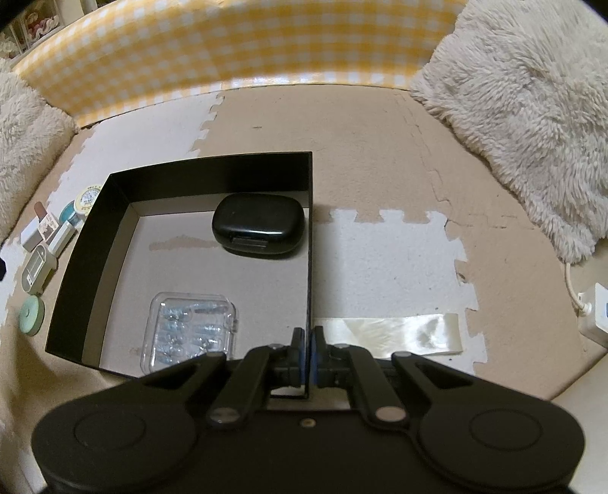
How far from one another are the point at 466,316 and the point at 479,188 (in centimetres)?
16.5

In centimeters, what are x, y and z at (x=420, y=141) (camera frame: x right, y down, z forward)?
(14.2, -15.7, 32.4)

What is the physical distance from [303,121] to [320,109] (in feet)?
0.134

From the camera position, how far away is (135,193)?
0.241 metres

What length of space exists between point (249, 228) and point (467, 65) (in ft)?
1.105

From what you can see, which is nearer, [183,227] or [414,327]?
[414,327]

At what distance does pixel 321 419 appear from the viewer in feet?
0.180

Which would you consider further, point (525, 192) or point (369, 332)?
point (525, 192)

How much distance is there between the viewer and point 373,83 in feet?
1.301

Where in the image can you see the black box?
[306, 230]

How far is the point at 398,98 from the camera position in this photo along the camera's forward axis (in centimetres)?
38.1

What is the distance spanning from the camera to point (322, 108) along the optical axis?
1.189 ft

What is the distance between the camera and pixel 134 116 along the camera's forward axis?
0.404m

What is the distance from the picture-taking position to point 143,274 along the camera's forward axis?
23.7 centimetres

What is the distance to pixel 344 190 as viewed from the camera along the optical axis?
0.282 metres

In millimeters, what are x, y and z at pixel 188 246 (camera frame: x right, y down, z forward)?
(-116, -15, 251)

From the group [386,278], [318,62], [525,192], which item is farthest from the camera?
[318,62]

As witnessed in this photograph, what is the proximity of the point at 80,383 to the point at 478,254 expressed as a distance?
1.335 ft
